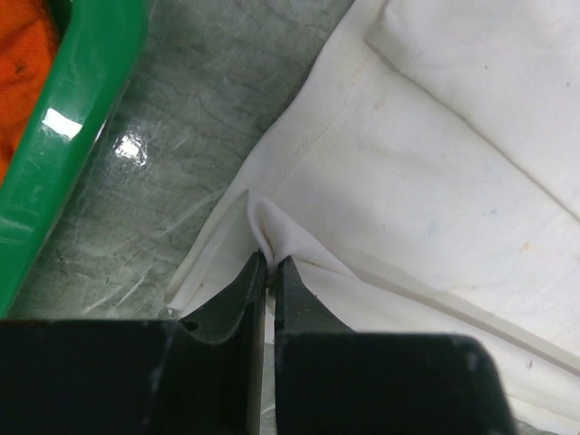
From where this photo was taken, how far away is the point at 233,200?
about 156 mm
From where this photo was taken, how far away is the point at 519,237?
about 205 mm
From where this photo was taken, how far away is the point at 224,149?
about 145 mm
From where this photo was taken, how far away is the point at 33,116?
about 71 mm
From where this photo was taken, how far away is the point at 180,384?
about 41 mm
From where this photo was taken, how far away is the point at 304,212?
about 167 mm
